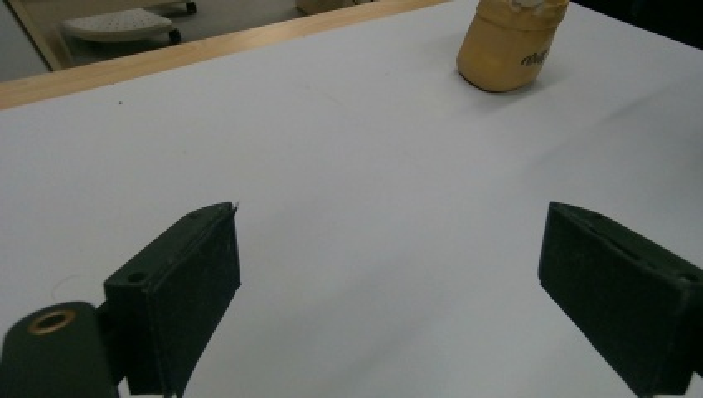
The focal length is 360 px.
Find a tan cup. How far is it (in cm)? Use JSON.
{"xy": [504, 52], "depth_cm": 31.6}
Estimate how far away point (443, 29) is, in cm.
44.0
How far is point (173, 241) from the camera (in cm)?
7.5
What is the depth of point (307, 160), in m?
0.270
